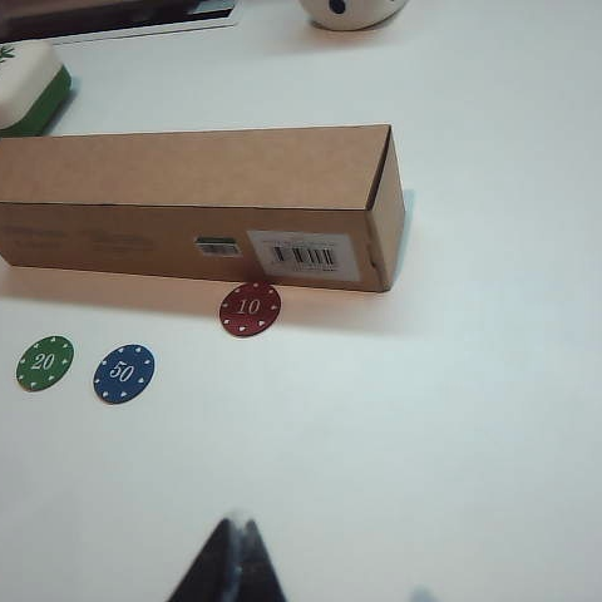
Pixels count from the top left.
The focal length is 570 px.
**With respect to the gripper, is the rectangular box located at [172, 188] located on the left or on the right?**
Left.

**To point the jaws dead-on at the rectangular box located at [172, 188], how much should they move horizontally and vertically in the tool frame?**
Left 2.5 inches; down 1.4 inches.

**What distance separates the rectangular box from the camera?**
About 12.9 inches.

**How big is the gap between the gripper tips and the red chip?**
About 10.0 inches.

